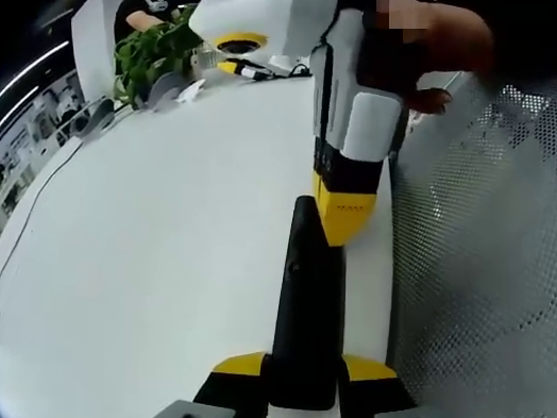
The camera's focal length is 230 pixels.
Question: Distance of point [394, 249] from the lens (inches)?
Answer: Around 6.2 in.

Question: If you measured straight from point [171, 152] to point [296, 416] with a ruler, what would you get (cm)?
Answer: Just about 31.8 cm.

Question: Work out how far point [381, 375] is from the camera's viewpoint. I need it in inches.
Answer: It's about 2.6 in away.

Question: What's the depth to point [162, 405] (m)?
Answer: I'd estimate 0.086 m.

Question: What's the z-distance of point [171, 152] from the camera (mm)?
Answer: Somewhere near 283 mm.

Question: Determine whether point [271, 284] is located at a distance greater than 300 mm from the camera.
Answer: no

